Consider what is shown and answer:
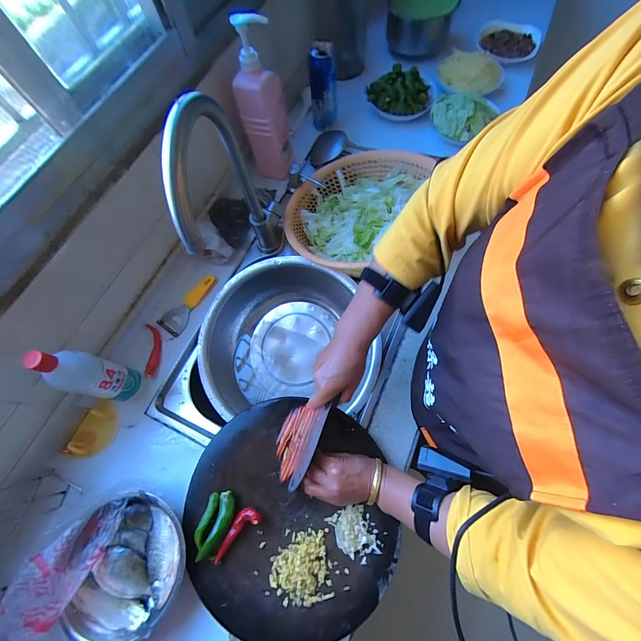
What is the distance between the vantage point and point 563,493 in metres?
0.190

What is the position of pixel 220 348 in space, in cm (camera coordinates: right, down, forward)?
(-21.9, 6.1, 65.5)

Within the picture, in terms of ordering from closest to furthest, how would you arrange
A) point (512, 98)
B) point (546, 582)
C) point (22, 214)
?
point (546, 582) < point (22, 214) < point (512, 98)

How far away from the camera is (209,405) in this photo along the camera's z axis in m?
0.596

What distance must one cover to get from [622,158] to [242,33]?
59.1cm

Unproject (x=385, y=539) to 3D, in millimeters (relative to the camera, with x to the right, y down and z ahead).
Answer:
(96, 324, 442)

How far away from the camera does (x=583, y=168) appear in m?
0.193

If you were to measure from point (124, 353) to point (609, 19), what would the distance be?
6.250 feet

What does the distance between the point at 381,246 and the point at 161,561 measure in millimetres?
557

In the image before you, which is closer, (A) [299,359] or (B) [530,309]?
(B) [530,309]

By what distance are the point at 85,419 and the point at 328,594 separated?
49.7 centimetres

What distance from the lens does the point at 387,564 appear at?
43.0cm

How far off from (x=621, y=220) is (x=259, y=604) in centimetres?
58.5

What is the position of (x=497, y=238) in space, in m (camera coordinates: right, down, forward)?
(0.147, -0.069, 0.248)

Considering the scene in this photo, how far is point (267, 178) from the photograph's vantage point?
73.3 cm

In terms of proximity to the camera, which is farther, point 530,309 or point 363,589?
point 363,589

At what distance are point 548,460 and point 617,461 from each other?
3.7cm

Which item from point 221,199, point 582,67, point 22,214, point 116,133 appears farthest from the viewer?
point 221,199

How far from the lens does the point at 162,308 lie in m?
0.635

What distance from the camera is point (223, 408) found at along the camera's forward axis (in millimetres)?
595

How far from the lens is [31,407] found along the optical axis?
490mm

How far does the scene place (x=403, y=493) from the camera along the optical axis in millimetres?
398
